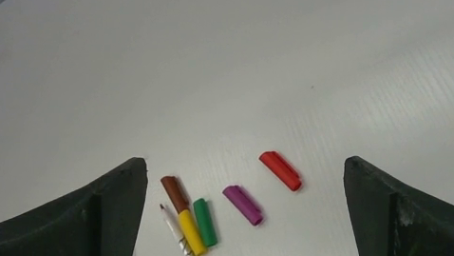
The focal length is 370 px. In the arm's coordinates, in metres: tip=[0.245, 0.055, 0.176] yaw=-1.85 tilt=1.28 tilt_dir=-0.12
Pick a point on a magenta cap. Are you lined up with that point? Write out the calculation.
Magenta cap: at (234, 192)
Where the gripper would land if lowered straight down: (343, 210)
Error right in the picture ≈ -0.091 m
Error up in the picture ≈ 0.020 m
Picture right, in the arm's axes = (cos(yaw), sin(yaw)) = (cos(-1.85), sin(-1.85)) = (-0.276, -0.961)
Picture up, in the arm's axes = (-sin(yaw), cos(yaw)) = (0.961, -0.276)
Move = error right × picture right + error up × picture up = -0.091 × (-0.276, -0.961) + 0.020 × (0.961, -0.276) = (0.044, 0.082) m
Goal = tip + move = (0.245, 0.055) + (0.044, 0.082) = (0.289, 0.137) m
Length of the move = √(0.044² + 0.082²) = 0.093 m
Lined up (within 0.02 m)? 0.093 ≥ 0.02, so no
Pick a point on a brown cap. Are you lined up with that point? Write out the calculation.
Brown cap: at (170, 182)
Where the gripper would land if lowered straight down: (343, 210)
Error right in the picture ≈ -0.160 m
Error up in the picture ≈ 0.035 m
Picture right, in the arm's axes = (cos(yaw), sin(yaw)) = (cos(-1.85), sin(-1.85)) = (-0.276, -0.961)
Picture up, in the arm's axes = (-sin(yaw), cos(yaw)) = (0.961, -0.276)
Move = error right × picture right + error up × picture up = -0.160 × (-0.276, -0.961) + 0.035 × (0.961, -0.276) = (0.078, 0.144) m
Goal = tip + move = (0.245, 0.055) + (0.078, 0.144) = (0.323, 0.199) m
Length of the move = √(0.078² + 0.144²) = 0.164 m
Lined up (within 0.02 m)? 0.164 ≥ 0.02, so no
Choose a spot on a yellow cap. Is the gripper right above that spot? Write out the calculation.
Yellow cap: at (185, 218)
Where the gripper would land if lowered straight down: (343, 210)
Error right in the picture ≈ -0.141 m
Error up in the picture ≈ 0.001 m
Picture right, in the arm's axes = (cos(yaw), sin(yaw)) = (cos(-1.85), sin(-1.85)) = (-0.276, -0.961)
Picture up, in the arm's axes = (-sin(yaw), cos(yaw)) = (0.961, -0.276)
Move = error right × picture right + error up × picture up = -0.141 × (-0.276, -0.961) + 0.001 × (0.961, -0.276) = (0.040, 0.135) m
Goal = tip + move = (0.245, 0.055) + (0.040, 0.135) = (0.285, 0.190) m
Length of the move = √(0.040² + 0.135²) = 0.141 m
Lined up (within 0.02 m)? 0.141 ≥ 0.02, so no
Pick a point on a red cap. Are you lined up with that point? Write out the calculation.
Red cap: at (272, 159)
Where the gripper would land if lowered straight down: (343, 210)
Error right in the picture ≈ -0.055 m
Error up in the picture ≈ 0.046 m
Picture right, in the arm's axes = (cos(yaw), sin(yaw)) = (cos(-1.85), sin(-1.85)) = (-0.276, -0.961)
Picture up, in the arm's axes = (-sin(yaw), cos(yaw)) = (0.961, -0.276)
Move = error right × picture right + error up × picture up = -0.055 × (-0.276, -0.961) + 0.046 × (0.961, -0.276) = (0.059, 0.040) m
Goal = tip + move = (0.245, 0.055) + (0.059, 0.040) = (0.304, 0.095) m
Length of the move = √(0.059² + 0.040²) = 0.071 m
Lined up (within 0.02 m)? 0.071 ≥ 0.02, so no
